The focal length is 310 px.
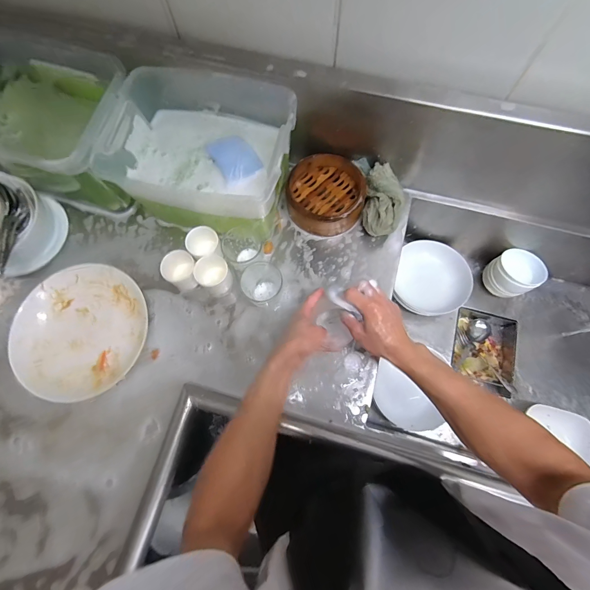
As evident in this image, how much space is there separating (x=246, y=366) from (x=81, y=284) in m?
0.38

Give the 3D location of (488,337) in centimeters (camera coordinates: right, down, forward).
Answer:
(54.1, 12.0, 85.5)

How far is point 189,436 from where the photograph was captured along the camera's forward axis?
1.733ft

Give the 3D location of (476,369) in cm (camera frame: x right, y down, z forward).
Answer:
(48.7, 20.0, 81.8)

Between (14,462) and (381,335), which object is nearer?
(381,335)

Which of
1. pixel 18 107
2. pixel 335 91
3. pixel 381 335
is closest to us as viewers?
pixel 381 335

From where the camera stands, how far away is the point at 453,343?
807 millimetres

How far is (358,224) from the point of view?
2.182ft

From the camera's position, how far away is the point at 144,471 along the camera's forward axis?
54.6 centimetres

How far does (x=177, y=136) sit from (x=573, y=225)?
862 millimetres

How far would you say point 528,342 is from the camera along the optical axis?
802 mm

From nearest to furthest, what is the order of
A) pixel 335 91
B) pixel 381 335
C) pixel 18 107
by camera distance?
pixel 381 335
pixel 335 91
pixel 18 107

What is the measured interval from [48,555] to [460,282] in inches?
38.85

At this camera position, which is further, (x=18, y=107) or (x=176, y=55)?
(x=18, y=107)

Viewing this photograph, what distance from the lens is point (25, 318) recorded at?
0.59 meters

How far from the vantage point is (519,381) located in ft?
2.53

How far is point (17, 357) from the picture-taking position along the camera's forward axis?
1.906 ft

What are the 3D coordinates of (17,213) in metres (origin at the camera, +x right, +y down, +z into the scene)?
(-0.563, -0.165, 0.620)

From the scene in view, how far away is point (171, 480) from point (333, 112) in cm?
70.6

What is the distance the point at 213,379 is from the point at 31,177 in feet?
1.89

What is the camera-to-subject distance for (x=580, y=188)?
1.892 feet

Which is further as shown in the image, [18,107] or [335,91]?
[18,107]

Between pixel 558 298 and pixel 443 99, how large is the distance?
2.168ft
